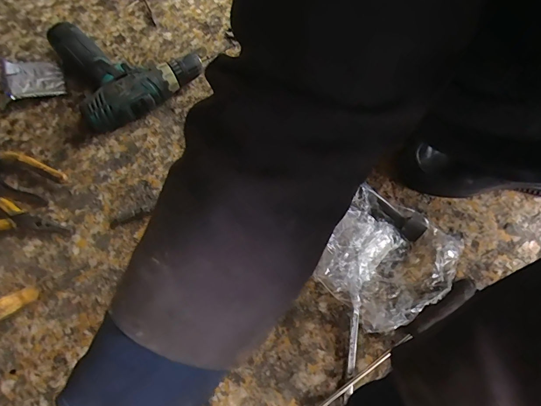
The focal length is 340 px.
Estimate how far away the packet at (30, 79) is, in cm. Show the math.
Edge pixels: (2, 80), (64, 80)
Physical span ≈ 9.6 cm
Apparent span = 64 − 2 = 62 px
Distance = focal length × physical span / apparent span = 340 × 9.6 / 62 = 52.6 cm
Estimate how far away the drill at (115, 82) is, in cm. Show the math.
Edge pixels: (62, 66), (203, 66)
Physical span ≈ 22.4 cm
Apparent span = 203 − 62 = 141 px
Distance = focal length × physical span / apparent span = 340 × 22.4 / 141 = 54.0 cm
